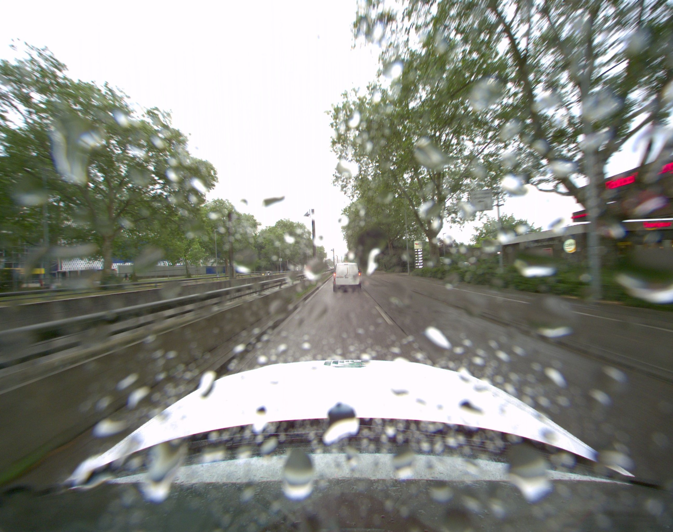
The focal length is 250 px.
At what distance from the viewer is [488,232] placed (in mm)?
52092

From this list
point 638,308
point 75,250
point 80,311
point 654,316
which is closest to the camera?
point 654,316

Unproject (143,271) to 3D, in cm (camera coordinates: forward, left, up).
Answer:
(6226, 4898, -171)

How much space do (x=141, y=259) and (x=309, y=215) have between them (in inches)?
1679

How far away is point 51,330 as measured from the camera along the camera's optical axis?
863 centimetres

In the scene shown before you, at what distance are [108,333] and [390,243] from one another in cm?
4451

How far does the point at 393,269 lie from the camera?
147 ft

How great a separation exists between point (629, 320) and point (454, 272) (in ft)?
46.2

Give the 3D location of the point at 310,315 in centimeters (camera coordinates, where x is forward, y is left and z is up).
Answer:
(805, 97, -161)

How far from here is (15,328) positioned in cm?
774

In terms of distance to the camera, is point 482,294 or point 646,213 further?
point 646,213

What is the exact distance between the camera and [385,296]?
1280 cm

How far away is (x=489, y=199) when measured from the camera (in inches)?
563

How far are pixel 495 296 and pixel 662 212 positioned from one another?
23964mm

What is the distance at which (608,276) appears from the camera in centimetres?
917

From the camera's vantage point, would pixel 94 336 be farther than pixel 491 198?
No

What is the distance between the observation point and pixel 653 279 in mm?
6837

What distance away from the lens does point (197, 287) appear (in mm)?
17484

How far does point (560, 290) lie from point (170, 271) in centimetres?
8461

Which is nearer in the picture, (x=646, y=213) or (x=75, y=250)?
(x=646, y=213)

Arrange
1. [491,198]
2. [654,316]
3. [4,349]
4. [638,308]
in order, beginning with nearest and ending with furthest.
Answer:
[654,316]
[638,308]
[4,349]
[491,198]

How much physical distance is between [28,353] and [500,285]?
756 inches

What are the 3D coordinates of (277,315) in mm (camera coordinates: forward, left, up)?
(7421, 1879, -1471)
